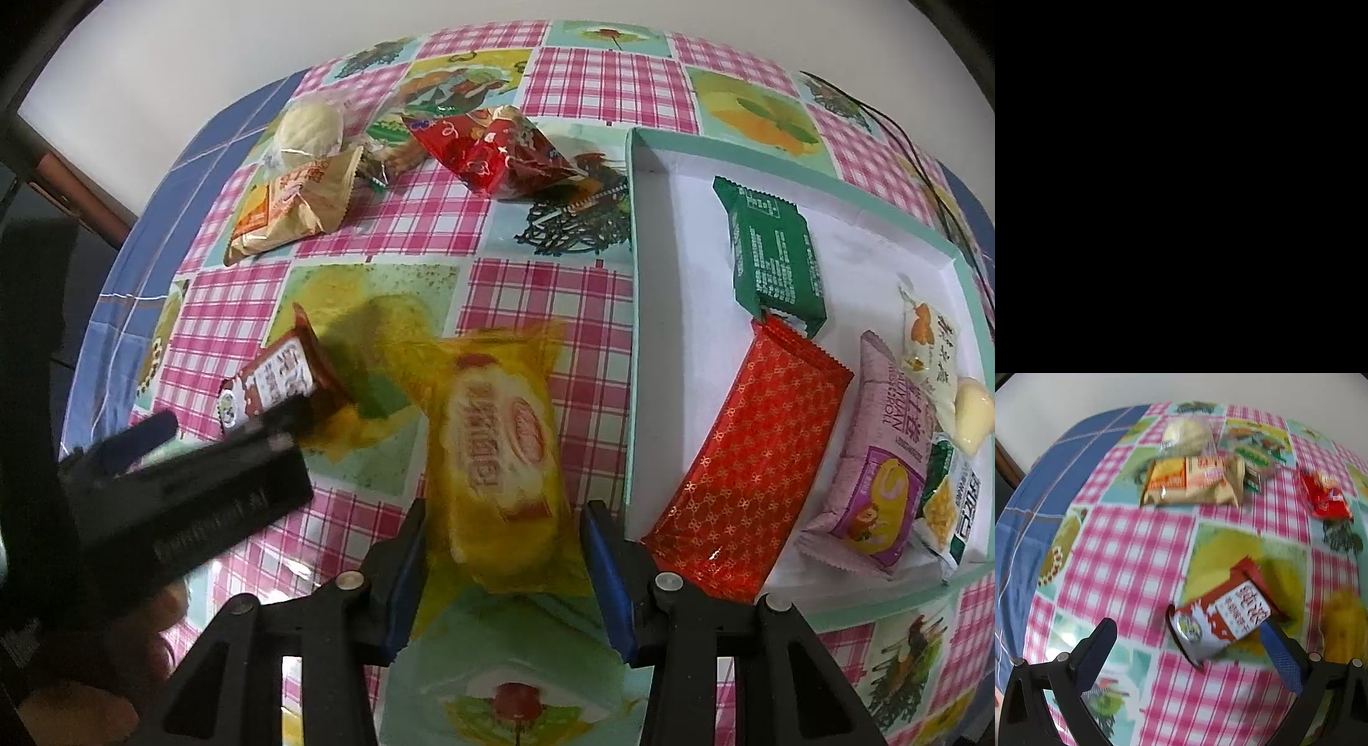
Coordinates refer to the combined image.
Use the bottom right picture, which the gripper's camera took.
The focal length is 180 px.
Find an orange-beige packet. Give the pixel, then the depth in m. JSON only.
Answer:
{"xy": [1193, 482], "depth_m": 0.147}

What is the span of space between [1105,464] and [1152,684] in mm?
282

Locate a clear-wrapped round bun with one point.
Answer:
(1189, 433)

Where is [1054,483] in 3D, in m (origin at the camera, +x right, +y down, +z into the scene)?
(-0.223, -0.138, 0.229)

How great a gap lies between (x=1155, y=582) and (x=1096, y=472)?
19.4cm

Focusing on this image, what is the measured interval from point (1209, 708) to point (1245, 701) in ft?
0.10

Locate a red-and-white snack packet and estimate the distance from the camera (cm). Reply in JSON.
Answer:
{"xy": [1223, 617], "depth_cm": 10.8}

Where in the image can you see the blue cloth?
(1033,510)

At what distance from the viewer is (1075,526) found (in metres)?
0.18

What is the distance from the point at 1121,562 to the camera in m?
0.16

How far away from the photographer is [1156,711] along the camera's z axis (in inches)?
4.13

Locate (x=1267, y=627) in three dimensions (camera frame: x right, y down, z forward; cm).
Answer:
(5.3, 4.1, 9.4)

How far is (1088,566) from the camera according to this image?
159mm

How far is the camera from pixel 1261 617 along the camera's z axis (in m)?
0.11

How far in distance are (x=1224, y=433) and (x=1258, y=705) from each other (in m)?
0.34

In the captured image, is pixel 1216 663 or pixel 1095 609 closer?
pixel 1216 663

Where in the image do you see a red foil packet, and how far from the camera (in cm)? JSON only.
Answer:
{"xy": [1326, 497], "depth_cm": 11.9}

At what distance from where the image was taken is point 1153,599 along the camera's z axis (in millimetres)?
141

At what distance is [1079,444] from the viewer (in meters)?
0.28

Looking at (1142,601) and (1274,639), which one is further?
(1142,601)

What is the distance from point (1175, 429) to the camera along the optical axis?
0.17 meters

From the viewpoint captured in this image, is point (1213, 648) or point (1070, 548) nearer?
point (1213, 648)
